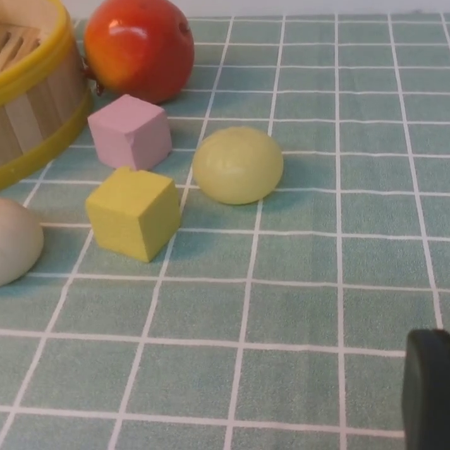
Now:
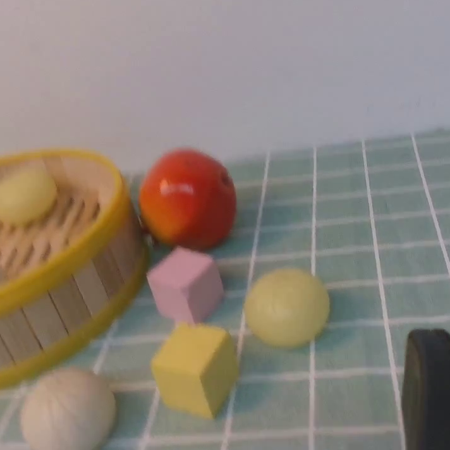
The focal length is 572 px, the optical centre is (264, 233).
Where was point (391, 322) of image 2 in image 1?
[343, 192]
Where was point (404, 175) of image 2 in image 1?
[376, 54]
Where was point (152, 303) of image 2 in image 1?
[92, 148]
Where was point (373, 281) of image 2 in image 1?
[331, 152]
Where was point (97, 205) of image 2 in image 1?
[36, 42]
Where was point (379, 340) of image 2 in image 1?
[329, 208]
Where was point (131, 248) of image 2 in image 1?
[73, 87]
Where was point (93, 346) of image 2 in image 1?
[23, 184]
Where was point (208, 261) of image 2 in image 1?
[158, 111]
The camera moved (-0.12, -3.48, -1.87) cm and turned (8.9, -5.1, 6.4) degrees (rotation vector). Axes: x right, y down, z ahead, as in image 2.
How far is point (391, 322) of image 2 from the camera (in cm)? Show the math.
In image 1: (343, 192)
Lens distortion: small
With the camera's turn undone = (343, 192) rotated by (-8.9, 5.1, -6.4) degrees = (395, 269)
Parallax in y = 269 − 322 = -53 px
Pixels from centre = 269 − 233 = 36 px
Depth = (focal length × move down − pixels from centre × move ahead) / parallax = (572 × (-3.48) − 36 × (-1.87)) / (-53) = (-1990.56 − (-67.32)) / (-53) = -1923.24 / (-53) = 36.3 cm
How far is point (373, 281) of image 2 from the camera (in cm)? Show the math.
In image 1: (331, 152)
Lens distortion: small
With the camera's turn undone = (331, 152) rotated by (-8.9, 5.1, -6.4) degrees = (378, 231)
Parallax in y = 231 − 281 = -50 px
Pixels from centre = 231 − 233 = -2 px
Depth = (focal length × move down − pixels from centre × move ahead) / parallax = (572 × (-3.48) − (-2) × (-1.87)) / (-50) = (-1990.56 − 3.74) / (-50) = -1994.3 / (-50) = 39.9 cm
